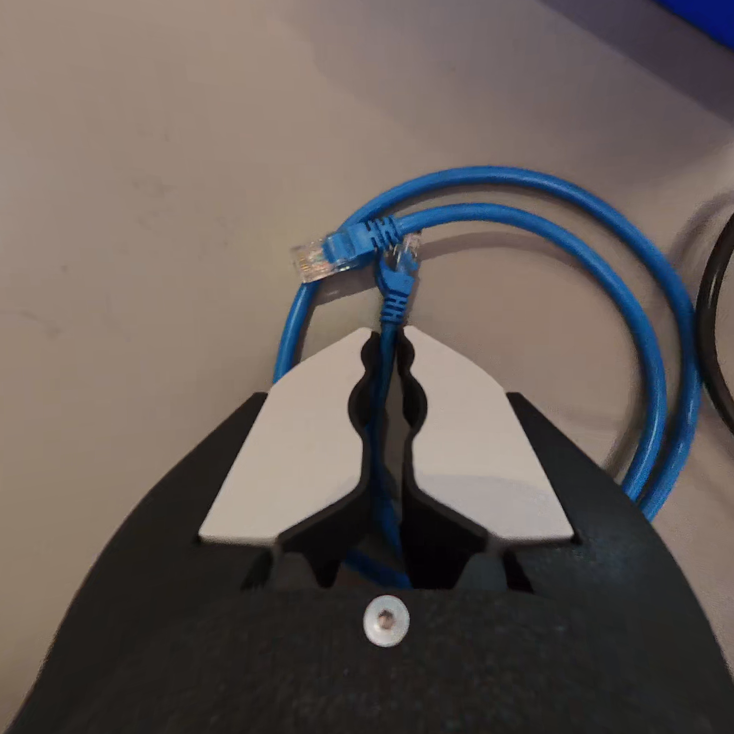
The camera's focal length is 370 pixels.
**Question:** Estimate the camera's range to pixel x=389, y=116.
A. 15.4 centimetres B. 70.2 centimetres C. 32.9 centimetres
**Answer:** A

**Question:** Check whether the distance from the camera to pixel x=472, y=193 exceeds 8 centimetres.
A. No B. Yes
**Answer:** B

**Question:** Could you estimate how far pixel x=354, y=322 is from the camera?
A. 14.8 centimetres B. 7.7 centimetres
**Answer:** A

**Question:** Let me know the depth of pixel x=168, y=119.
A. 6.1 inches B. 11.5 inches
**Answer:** A

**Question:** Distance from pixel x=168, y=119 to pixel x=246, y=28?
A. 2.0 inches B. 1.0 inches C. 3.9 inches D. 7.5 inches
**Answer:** A

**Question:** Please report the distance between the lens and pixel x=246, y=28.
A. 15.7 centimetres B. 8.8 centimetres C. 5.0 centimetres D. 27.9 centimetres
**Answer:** A

